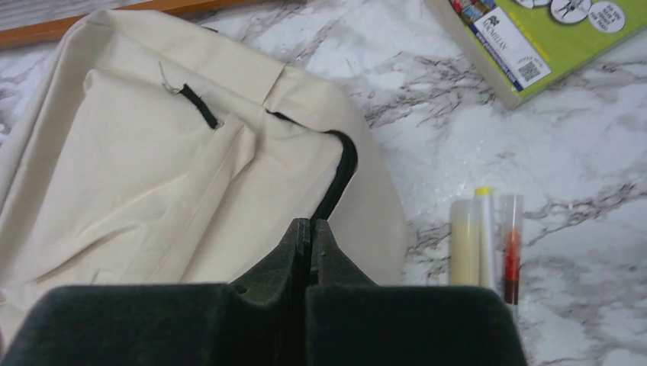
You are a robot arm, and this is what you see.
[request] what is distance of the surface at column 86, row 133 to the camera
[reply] 0.305 m.
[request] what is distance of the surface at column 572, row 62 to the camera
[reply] 0.245 m.
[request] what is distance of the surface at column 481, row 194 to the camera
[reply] 0.262 m.
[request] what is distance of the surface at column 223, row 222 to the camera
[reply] 0.288 m.
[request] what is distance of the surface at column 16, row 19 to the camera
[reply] 0.433 m.
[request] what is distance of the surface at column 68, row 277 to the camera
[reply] 0.314 m.
